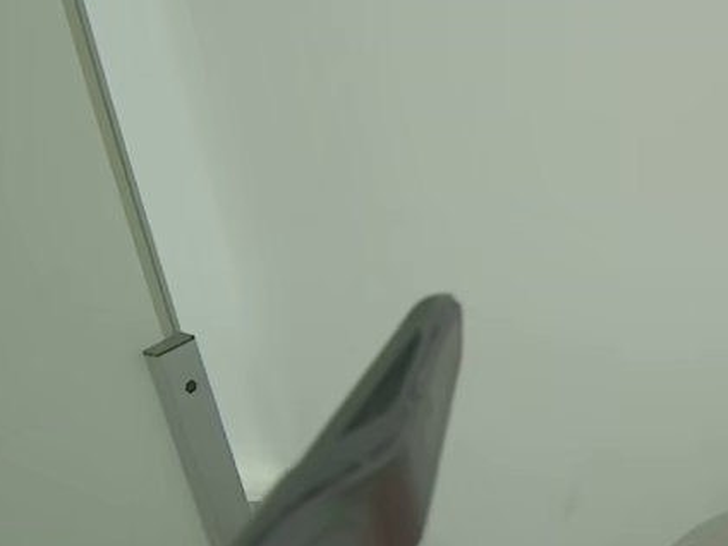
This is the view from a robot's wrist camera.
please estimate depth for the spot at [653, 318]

~63 centimetres

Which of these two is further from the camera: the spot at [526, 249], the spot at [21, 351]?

The spot at [21, 351]

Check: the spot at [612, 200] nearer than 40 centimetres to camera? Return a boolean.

False

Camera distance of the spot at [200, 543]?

~94 centimetres

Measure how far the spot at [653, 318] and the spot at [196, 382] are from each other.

~48 centimetres

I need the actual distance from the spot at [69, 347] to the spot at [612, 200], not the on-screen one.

~50 centimetres

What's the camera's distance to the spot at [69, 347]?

~83 centimetres

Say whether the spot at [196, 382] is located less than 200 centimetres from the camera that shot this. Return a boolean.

True

